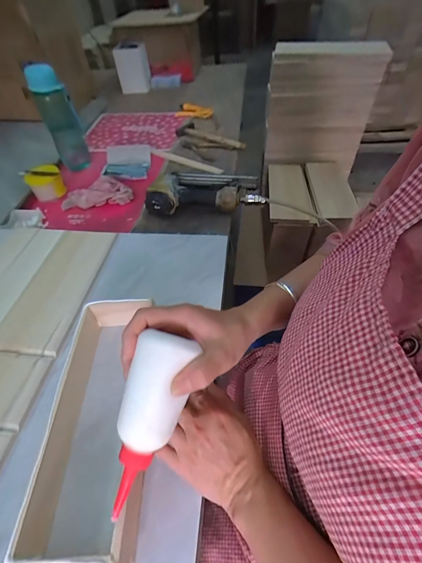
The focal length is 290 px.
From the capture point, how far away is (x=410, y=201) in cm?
20.0

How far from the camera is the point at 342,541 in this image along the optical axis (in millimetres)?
159

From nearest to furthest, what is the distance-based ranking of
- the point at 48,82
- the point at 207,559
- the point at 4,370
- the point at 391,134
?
1. the point at 207,559
2. the point at 4,370
3. the point at 48,82
4. the point at 391,134

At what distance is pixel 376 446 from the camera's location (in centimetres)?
14.2

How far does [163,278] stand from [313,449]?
1.292 feet

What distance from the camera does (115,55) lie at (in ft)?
3.618

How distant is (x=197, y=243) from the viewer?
22.94 inches

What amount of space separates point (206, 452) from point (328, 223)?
0.632 m

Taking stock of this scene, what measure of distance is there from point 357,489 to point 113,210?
689 mm

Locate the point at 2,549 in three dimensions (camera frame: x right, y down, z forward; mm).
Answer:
(-208, 267, 291)

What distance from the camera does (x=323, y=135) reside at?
88.1 cm

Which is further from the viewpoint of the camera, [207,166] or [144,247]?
[207,166]

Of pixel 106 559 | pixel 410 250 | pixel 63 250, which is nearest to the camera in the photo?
pixel 410 250

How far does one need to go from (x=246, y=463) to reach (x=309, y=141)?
89.6 cm

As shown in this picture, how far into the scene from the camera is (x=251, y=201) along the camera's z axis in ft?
2.062

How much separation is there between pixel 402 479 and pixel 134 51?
1458 millimetres

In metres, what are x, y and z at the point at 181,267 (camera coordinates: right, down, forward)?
(-0.055, -0.026, 0.544)

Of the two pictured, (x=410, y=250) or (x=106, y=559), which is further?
(x=106, y=559)

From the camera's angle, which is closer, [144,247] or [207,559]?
[207,559]

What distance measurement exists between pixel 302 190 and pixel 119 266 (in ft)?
2.148

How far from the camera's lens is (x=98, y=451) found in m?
0.351

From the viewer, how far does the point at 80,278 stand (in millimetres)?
535

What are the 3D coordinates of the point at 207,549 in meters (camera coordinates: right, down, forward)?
(-0.004, 0.334, 0.365)
